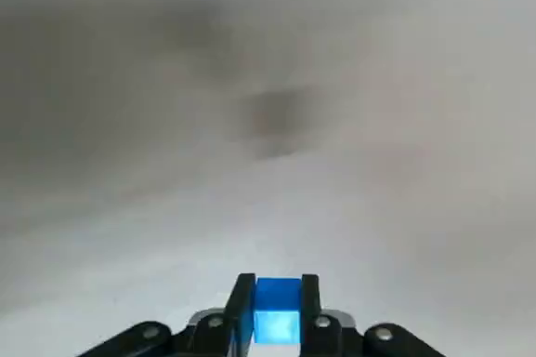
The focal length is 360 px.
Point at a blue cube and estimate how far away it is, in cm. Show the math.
Pixel: (277, 302)
Endpoints: (277, 278), (277, 343)
Apparent size = 343 - 278 = 65 px
Real size ≈ 2.4 cm
Depth = focal length * real size / apparent size = 360 * 2.4 / 65 = 13.3 cm
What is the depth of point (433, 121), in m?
0.197
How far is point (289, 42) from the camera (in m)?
0.170
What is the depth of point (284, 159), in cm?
19.5
